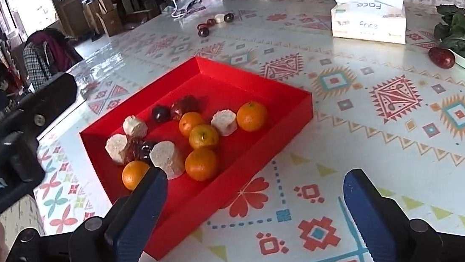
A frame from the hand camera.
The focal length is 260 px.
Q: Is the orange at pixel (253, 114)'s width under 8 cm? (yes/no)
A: Yes
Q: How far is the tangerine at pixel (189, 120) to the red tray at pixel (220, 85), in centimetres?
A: Approximately 12.0 cm
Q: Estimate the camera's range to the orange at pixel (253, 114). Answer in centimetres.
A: Approximately 29.0 cm
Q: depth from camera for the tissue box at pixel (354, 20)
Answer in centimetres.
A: Approximately 42.7 cm
